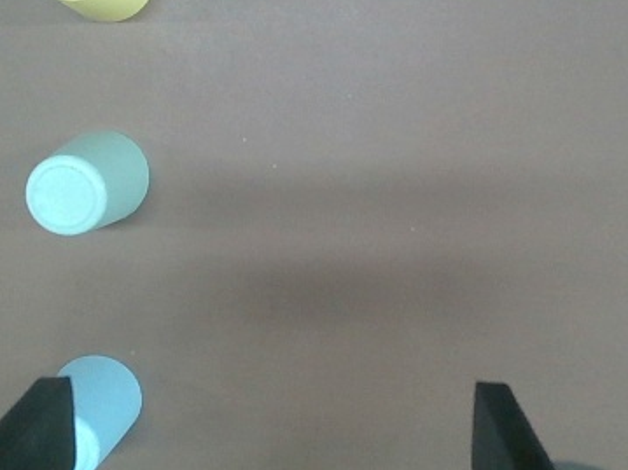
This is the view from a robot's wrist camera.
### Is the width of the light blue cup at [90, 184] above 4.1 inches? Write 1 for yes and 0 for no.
0

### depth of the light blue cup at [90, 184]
Approx. 18.2 inches.

